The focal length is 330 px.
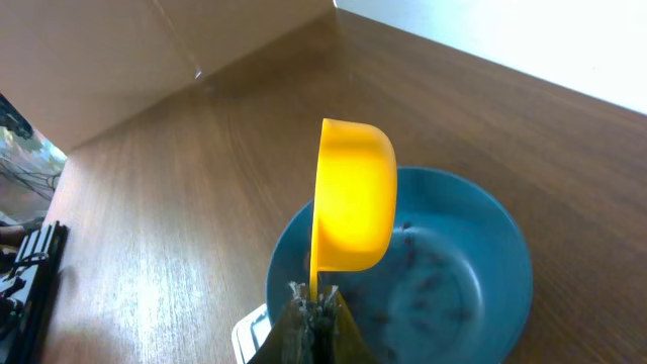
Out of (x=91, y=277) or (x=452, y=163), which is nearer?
(x=452, y=163)

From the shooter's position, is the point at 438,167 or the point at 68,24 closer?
the point at 438,167

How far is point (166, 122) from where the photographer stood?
0.752 metres

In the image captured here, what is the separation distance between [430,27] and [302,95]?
26.6 cm

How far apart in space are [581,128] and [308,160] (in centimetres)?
33.4

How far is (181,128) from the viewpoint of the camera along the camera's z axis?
698 millimetres

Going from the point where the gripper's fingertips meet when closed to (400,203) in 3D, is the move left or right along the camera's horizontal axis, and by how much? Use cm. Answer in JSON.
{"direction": "right", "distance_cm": 6.9}

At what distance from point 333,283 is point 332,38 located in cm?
64.5

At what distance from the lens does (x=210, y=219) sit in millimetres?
462

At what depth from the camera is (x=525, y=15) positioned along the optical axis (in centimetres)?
41.8

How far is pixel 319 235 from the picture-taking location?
0.100 m

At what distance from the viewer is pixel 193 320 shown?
0.356 meters

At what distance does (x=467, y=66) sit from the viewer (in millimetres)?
518

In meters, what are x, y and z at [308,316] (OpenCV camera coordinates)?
(-0.003, 0.031, 0.076)

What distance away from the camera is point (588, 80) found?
1.268 ft

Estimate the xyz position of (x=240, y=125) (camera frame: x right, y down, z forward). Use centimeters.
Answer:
(-15.3, -10.6, 62.4)

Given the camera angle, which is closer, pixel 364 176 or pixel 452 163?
pixel 364 176

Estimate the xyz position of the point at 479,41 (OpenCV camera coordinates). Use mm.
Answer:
(249, -219, 510)

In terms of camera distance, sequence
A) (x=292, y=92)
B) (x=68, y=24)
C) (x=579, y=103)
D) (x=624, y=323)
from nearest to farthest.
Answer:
(x=624, y=323), (x=579, y=103), (x=292, y=92), (x=68, y=24)

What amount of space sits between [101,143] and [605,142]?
0.955 metres

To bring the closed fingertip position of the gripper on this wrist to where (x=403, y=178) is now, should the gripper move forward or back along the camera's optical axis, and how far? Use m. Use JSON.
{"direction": "forward", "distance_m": 0.173}

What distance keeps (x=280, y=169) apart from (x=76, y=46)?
0.619 m

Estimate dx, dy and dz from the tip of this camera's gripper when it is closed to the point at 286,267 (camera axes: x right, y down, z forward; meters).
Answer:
(-0.026, 0.031, 0.159)

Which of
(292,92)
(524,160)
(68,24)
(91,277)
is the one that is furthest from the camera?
(68,24)

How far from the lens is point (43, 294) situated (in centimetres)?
45.6

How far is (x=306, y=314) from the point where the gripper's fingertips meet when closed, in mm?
20

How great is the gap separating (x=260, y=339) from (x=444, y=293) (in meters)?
0.167
